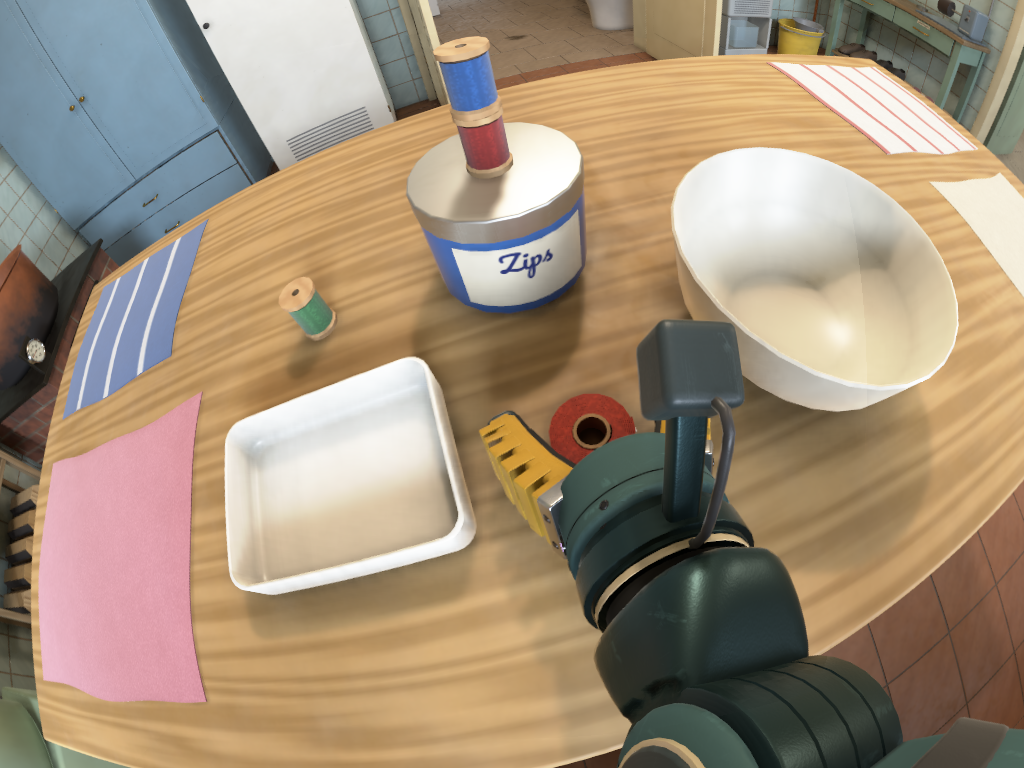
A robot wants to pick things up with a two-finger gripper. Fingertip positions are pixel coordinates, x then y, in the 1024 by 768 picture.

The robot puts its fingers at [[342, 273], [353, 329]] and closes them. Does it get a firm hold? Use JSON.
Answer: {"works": false, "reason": "slips"}

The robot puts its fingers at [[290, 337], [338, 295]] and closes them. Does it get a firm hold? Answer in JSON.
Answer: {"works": true}

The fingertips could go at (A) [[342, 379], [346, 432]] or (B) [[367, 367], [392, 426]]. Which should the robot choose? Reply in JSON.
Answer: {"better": "A", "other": "off_balance"}

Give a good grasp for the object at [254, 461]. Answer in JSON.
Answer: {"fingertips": [[318, 384], [342, 441]]}

